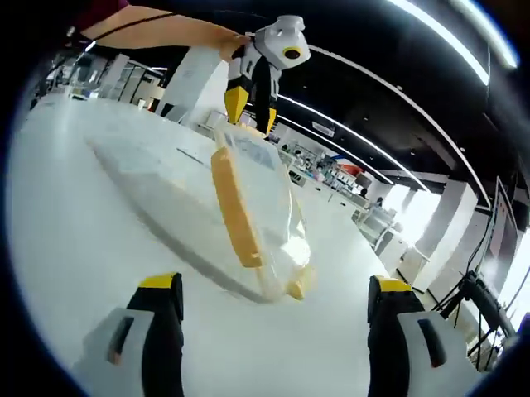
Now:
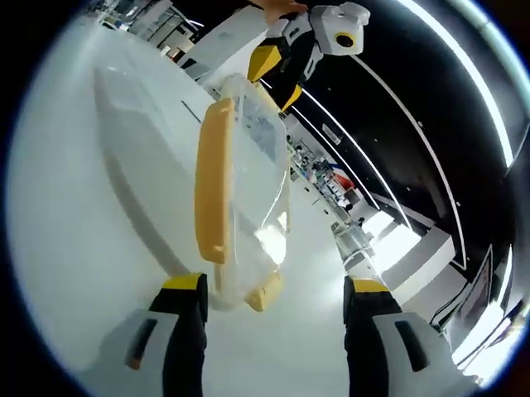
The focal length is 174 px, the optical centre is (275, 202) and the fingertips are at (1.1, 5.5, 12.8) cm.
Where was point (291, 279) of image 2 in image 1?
[325, 271]
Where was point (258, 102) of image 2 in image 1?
[246, 136]
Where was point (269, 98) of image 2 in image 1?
[253, 129]
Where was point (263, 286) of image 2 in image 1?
[299, 279]
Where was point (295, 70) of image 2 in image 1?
[263, 95]
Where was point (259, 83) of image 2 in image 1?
[240, 120]
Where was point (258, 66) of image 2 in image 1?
[234, 109]
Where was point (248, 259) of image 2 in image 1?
[281, 259]
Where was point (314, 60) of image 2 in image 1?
[275, 80]
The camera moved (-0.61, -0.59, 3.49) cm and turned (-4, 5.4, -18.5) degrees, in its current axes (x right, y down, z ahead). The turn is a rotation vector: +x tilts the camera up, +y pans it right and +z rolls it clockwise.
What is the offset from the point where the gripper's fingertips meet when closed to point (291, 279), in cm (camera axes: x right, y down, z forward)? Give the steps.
Match in image 1: (325, 271)
Lens distortion: too large to triangulate
Depth ≈ 23.4 cm
Right of the camera ≈ 2.4 cm
Down from the camera ≈ 11.2 cm
Offset = (right, down, depth) - fingertips = (2.4, 11.2, 23.4) - (1.1, 5.5, 12.8) = (1.3, 5.7, 10.6) cm
Between the fingers? no
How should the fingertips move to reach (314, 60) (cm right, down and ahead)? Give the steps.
Match in image 1: (275, 80)
Lens distortion: too large to triangulate
Depth ≈ 18.3 cm
Right of the camera ≈ 5.6 cm
Down from the camera ≈ -20.3 cm
Offset = (right, down, depth) - fingertips = (5.6, -20.3, 18.3) - (1.1, 5.5, 12.8) = (4.5, -25.8, 5.5) cm
Between the fingers? no
